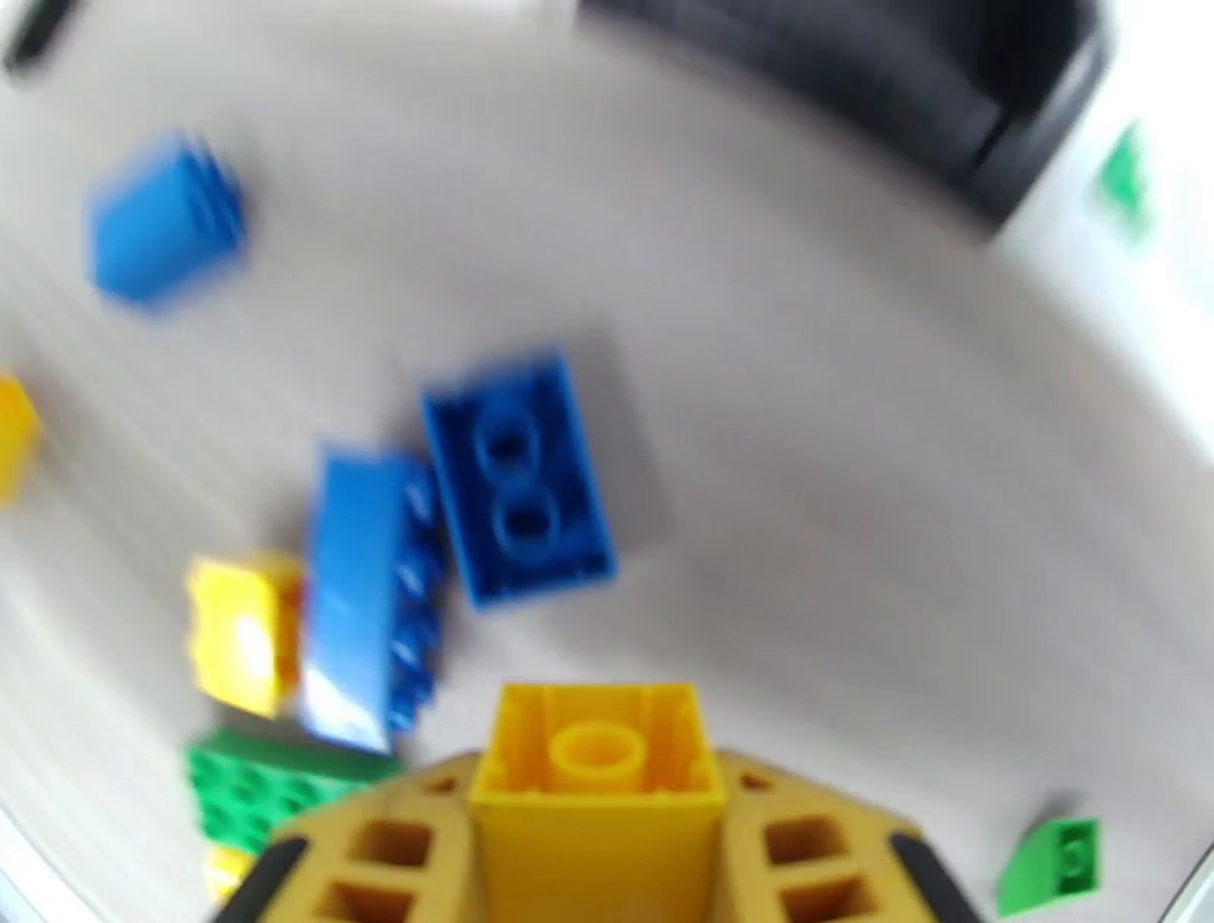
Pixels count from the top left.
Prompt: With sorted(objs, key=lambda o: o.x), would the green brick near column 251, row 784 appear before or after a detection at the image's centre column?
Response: before

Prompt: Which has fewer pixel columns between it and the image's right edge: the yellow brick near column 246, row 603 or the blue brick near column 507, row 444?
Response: the blue brick

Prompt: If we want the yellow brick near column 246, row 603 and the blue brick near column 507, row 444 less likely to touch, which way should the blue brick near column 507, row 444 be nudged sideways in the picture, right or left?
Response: right

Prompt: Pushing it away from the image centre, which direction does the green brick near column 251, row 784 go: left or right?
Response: left

